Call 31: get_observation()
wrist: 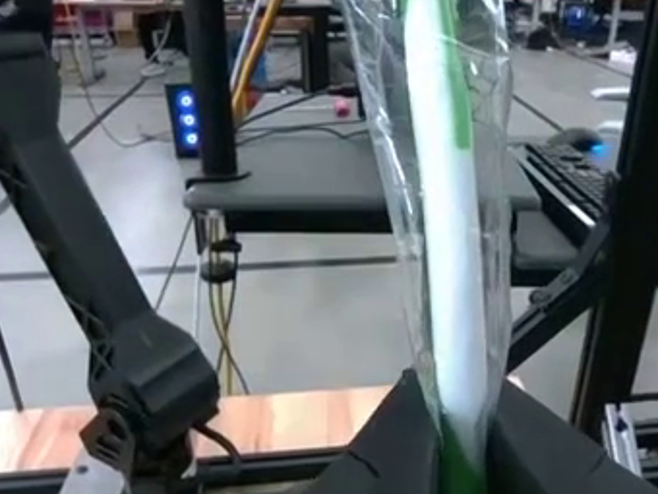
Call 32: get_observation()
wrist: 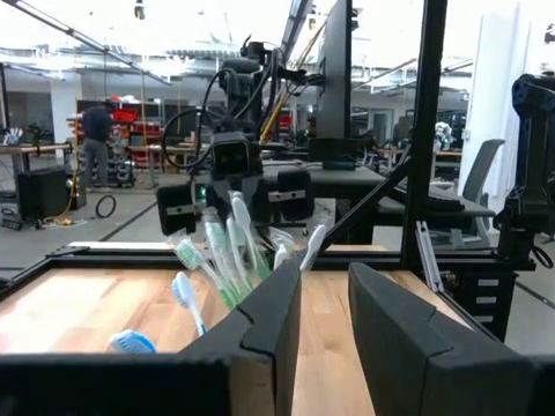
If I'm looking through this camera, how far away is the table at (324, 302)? 0.49 m
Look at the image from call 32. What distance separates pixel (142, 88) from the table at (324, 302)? 4.69 m
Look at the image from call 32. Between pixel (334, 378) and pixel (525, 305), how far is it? 2.31 m
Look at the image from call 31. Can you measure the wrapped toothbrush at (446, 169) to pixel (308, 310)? 2.43 m
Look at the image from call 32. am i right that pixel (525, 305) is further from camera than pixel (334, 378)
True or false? True
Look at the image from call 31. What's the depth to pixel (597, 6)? 5.09 m
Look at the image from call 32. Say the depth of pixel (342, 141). 1.12 m
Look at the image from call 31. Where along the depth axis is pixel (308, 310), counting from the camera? 2.50 m
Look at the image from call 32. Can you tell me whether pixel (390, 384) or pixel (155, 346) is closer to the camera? Pixel (390, 384)
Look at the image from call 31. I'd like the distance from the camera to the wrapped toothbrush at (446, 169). 0.09 m
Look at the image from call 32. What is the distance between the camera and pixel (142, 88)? 4.57 m
